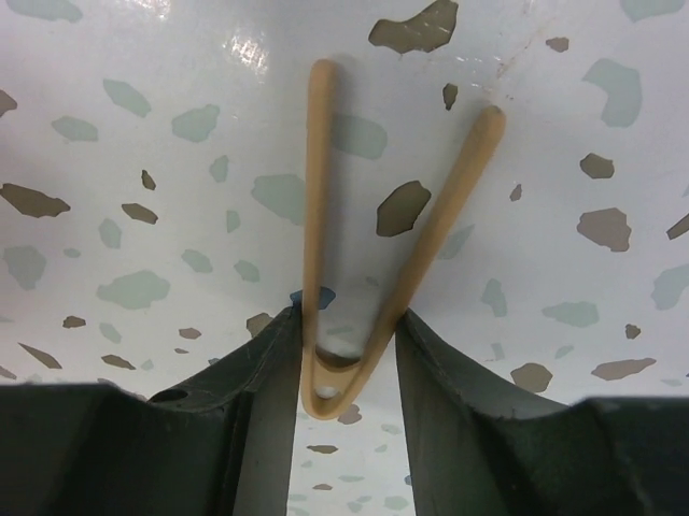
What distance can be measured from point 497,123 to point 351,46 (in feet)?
0.131

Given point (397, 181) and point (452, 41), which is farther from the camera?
point (397, 181)

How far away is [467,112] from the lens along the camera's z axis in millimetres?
105

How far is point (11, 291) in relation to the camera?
0.492 feet

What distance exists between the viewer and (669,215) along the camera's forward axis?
12.2 cm

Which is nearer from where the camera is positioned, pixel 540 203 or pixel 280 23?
pixel 280 23

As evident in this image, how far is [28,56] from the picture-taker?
0.326ft

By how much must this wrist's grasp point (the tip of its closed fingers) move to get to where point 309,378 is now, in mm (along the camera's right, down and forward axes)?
(-16, 27, 18)

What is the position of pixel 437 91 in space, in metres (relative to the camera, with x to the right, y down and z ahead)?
(0.020, -0.042, 0.102)

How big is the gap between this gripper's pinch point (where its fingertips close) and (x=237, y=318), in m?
0.041

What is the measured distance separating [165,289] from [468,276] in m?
0.104

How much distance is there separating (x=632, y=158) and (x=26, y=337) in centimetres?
21.8

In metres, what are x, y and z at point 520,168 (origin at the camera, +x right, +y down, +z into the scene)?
(0.045, -0.026, 0.114)

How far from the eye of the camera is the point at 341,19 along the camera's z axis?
0.304ft

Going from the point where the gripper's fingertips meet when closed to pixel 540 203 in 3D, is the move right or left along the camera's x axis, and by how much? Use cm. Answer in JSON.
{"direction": "right", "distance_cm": 5.5}

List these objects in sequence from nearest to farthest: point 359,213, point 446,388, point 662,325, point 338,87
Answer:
point 446,388
point 338,87
point 359,213
point 662,325

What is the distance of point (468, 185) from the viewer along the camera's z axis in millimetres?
116

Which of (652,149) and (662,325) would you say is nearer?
(652,149)

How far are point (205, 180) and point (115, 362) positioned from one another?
0.335 ft

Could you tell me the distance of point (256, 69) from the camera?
3.93 inches

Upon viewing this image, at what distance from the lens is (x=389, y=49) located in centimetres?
9.6

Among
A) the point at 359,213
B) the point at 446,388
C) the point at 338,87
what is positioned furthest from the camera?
the point at 359,213

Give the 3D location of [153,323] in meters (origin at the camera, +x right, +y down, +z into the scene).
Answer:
(-0.075, 0.022, 0.158)

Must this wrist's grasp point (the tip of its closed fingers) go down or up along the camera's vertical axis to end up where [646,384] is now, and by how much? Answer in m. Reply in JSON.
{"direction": "down", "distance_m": 0.032}

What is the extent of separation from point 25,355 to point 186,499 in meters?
0.177

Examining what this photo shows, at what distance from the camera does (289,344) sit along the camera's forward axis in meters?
0.107

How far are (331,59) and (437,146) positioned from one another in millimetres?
34
